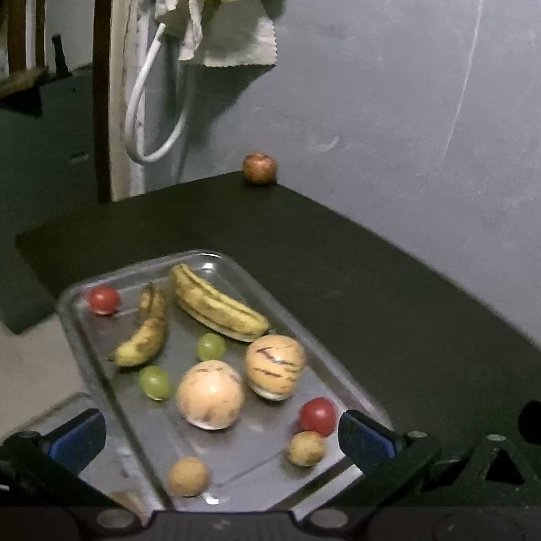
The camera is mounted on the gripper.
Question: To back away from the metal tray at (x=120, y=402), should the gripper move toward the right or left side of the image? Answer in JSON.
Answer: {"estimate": "right"}

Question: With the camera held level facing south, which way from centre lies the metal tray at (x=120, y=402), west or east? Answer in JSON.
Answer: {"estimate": "east"}

